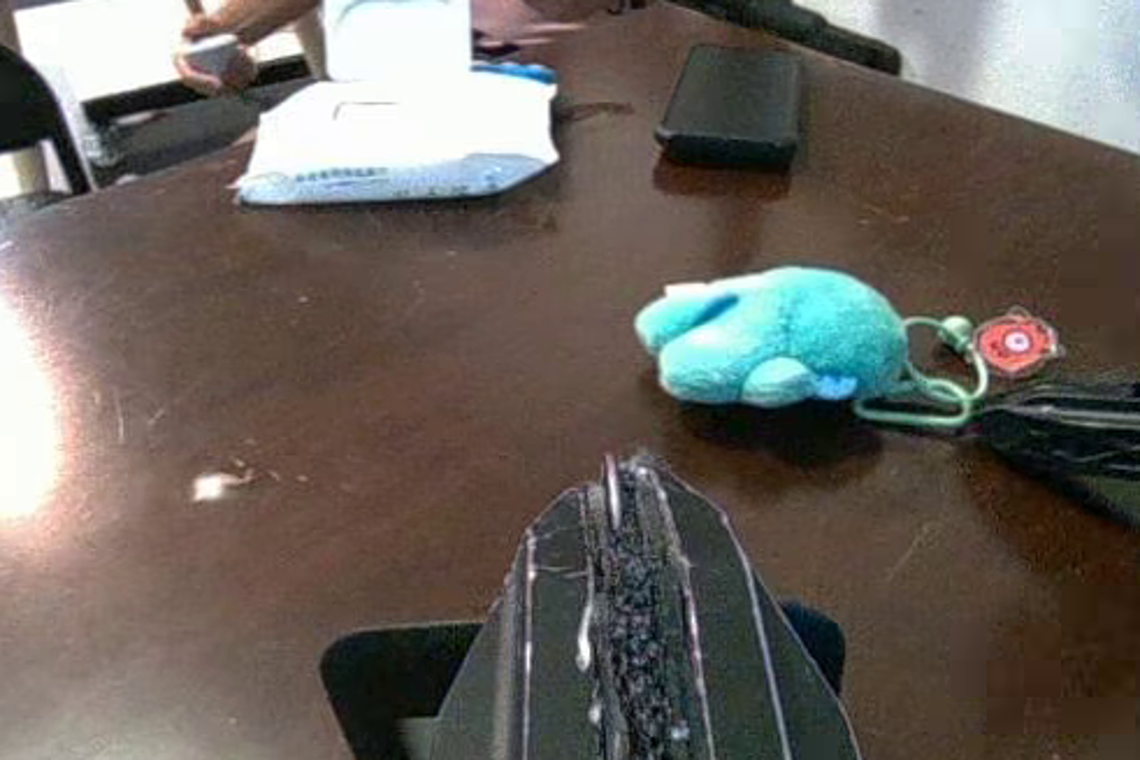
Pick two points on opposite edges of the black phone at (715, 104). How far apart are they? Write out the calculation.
True size ≈ 7.1 cm
Opposite edges: (669, 102), (796, 110)
Size in the image = sqrt((796 - 669)^2 + (110 - 102)^2) = 127 px
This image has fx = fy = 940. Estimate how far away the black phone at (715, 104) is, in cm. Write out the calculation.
Distance from the camera = focal length * true size / size in the image = 940 * 7.1 / 127 = 52.6 cm
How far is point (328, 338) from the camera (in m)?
0.402
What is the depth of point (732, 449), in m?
0.340
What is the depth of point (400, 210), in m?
0.489
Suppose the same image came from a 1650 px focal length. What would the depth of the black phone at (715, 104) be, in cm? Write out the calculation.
Distance from the camera = focal length * true size / size in the image = 1650 * 7.1 / 127 = 92.2 cm
